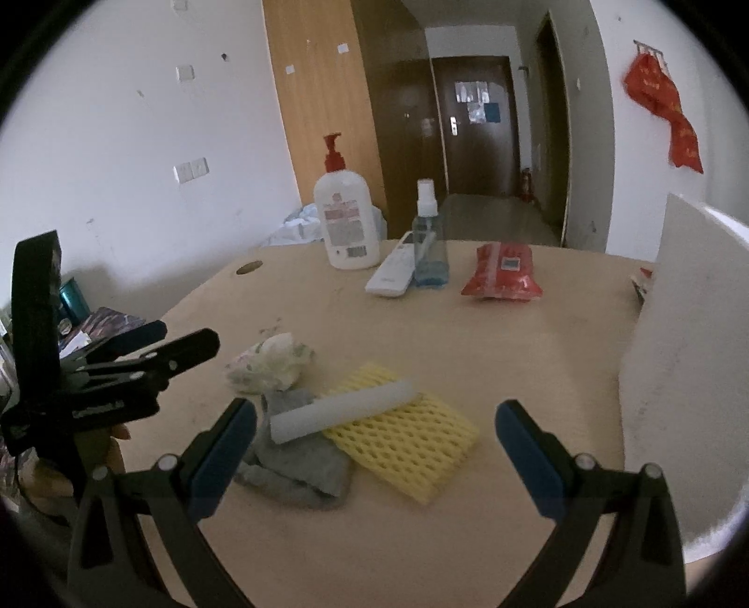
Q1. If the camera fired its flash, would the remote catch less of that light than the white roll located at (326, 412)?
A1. Yes

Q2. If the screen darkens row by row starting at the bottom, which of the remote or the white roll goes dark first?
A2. The white roll

